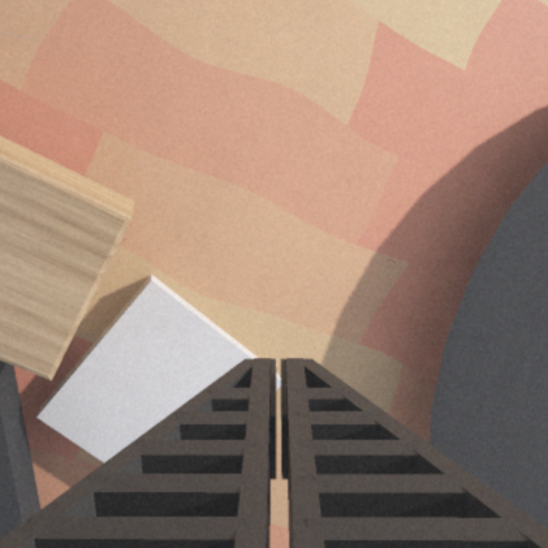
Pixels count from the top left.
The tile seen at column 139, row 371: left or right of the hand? Left, judging by the image.
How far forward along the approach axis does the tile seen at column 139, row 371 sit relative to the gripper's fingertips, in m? About 0.057 m, forward only.
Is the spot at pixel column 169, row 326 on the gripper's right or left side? Looks like left.
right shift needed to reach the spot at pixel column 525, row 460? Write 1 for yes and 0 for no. 1
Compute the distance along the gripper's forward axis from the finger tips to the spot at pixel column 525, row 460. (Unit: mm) 72 mm more.
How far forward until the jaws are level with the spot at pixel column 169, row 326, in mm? 61 mm from the fingertips.
